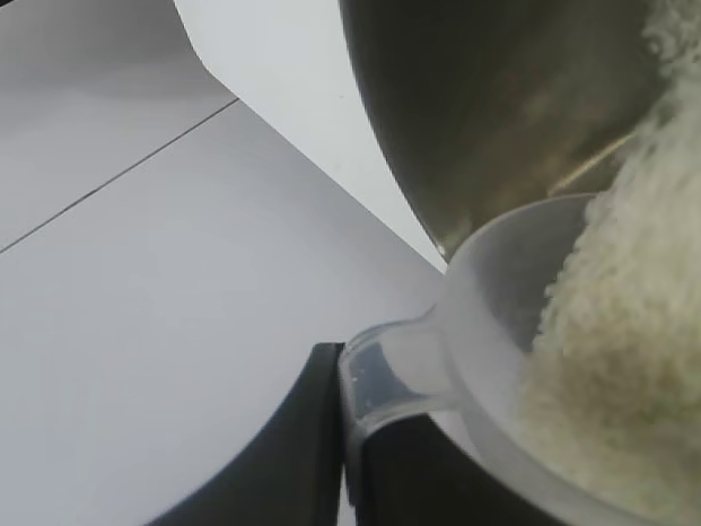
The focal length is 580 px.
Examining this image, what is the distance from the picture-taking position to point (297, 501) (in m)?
0.067

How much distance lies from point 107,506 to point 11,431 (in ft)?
0.391

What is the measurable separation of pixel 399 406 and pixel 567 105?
0.423ft

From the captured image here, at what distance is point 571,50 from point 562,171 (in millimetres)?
38

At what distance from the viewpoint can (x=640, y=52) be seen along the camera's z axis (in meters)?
0.170

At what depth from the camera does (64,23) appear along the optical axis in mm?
757

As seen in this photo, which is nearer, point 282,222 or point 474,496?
point 474,496

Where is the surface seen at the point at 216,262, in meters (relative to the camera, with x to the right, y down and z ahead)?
(-0.140, -0.001, 0.610)

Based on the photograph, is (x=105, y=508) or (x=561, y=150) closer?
(x=561, y=150)

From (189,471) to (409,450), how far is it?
504mm

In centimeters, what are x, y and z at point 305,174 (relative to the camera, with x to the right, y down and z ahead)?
(-5.0, -9.7, 63.8)

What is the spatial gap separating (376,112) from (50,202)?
59.2cm

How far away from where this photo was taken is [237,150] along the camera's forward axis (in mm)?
656

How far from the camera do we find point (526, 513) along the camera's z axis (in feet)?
0.211

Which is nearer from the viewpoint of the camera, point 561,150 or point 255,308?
point 561,150

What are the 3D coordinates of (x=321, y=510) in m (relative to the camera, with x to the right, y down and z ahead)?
(-0.003, 0.027, 0.066)

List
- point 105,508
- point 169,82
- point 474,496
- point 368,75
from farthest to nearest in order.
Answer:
point 169,82 > point 105,508 > point 368,75 > point 474,496

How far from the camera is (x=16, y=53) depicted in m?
0.739

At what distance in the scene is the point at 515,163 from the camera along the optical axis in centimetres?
18.9

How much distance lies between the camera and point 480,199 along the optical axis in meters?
0.192

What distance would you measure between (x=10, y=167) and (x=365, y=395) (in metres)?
0.702

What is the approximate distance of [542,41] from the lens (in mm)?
170

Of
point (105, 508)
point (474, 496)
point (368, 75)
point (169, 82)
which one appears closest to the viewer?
point (474, 496)
